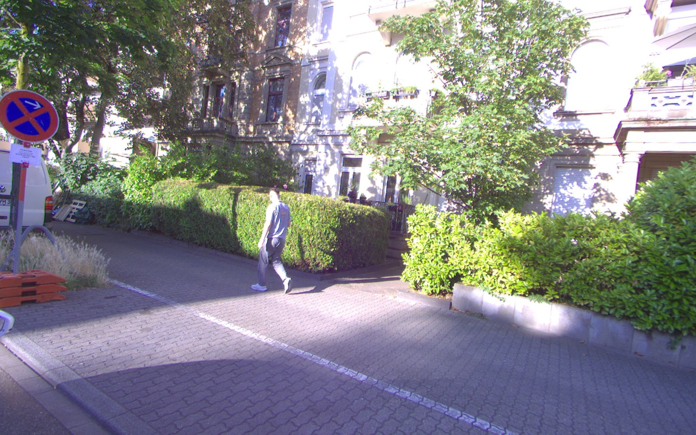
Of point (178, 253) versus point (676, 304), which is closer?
point (676, 304)

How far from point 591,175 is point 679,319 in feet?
27.5

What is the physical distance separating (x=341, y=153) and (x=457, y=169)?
29.3ft

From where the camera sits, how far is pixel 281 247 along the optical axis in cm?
616

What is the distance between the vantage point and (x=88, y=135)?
694 inches

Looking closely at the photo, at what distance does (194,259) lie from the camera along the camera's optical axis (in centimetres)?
859

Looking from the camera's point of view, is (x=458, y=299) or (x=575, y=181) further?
(x=575, y=181)

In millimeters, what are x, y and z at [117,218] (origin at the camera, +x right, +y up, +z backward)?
(-7852, 274, -12111)

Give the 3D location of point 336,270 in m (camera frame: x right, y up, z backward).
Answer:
(-0.31, -0.95, -8.16)

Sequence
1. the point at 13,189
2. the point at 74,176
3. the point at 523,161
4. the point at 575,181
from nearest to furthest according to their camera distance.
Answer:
the point at 13,189, the point at 523,161, the point at 575,181, the point at 74,176

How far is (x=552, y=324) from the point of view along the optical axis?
216 inches

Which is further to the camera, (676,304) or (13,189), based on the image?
(13,189)

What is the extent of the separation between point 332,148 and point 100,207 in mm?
8793

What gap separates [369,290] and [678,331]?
467 cm

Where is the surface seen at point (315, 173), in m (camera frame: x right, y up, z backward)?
(-1.68, 2.56, -17.51)

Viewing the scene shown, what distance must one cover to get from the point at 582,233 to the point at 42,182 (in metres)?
10.2

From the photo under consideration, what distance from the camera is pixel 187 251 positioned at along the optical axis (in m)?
9.76

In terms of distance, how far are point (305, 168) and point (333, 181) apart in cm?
347

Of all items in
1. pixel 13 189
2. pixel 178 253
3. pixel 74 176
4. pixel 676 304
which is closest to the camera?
pixel 676 304

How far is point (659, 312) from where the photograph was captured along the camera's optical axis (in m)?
4.65

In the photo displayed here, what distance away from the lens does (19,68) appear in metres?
5.63

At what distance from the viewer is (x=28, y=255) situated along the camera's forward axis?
5.49 metres

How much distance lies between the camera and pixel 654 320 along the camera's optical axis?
185 inches
